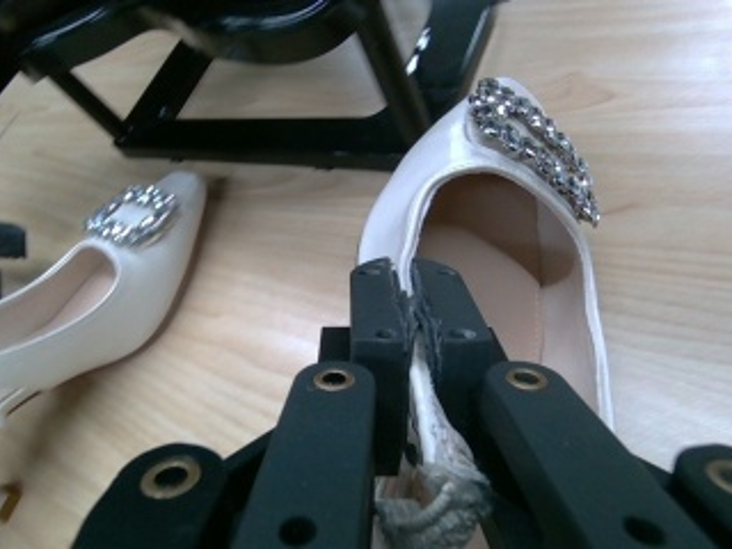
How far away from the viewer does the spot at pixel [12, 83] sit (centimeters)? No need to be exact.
56 cm
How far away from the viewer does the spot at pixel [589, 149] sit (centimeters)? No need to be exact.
23 cm
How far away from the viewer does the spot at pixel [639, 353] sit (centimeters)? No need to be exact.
18 cm
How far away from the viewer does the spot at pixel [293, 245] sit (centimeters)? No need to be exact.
27 cm
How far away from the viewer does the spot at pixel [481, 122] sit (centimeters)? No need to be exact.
15 cm
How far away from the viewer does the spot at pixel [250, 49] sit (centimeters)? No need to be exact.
20 cm
